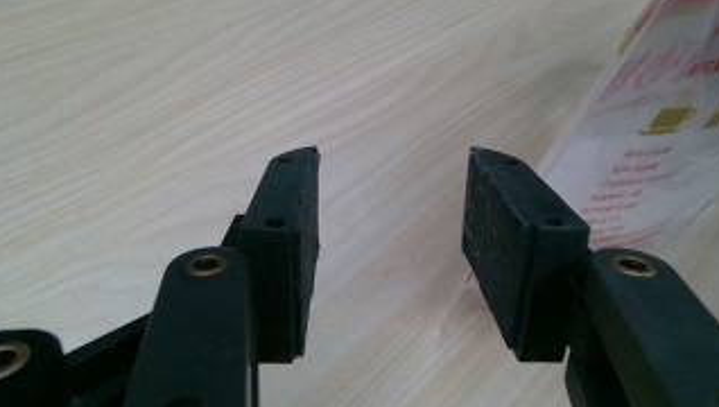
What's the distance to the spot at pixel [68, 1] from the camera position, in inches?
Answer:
12
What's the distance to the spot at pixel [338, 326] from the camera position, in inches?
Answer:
8
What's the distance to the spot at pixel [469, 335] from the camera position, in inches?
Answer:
8
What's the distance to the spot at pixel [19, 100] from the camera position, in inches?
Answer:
10
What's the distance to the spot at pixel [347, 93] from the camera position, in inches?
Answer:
11
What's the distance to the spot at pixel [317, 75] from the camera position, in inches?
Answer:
12
